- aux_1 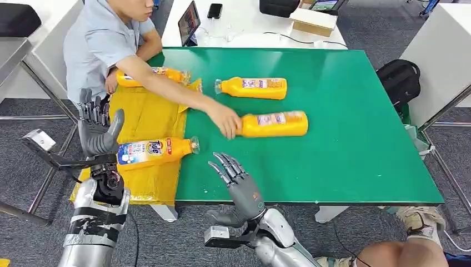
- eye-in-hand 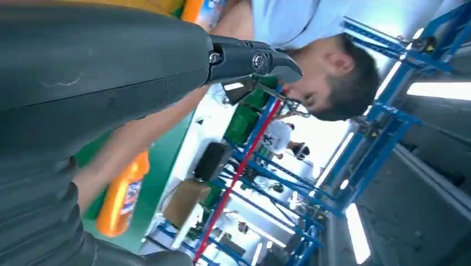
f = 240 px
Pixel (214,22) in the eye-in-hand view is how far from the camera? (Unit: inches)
Around 20.9 inches.
